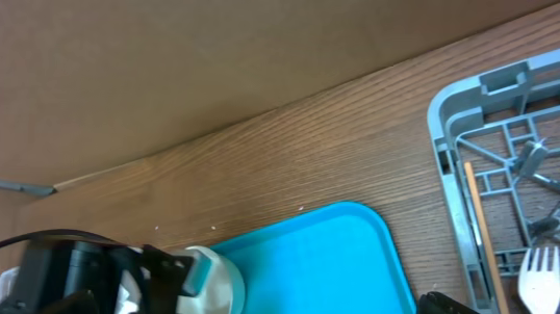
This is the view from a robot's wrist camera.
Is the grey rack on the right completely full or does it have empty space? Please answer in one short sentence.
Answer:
The grey rack has empty space in it.
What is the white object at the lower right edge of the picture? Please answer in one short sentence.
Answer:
It is a white fork.
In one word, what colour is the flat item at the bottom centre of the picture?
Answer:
Blue.
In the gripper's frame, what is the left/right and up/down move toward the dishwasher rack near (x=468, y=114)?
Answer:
7.1 inches right, then 0.3 inches up
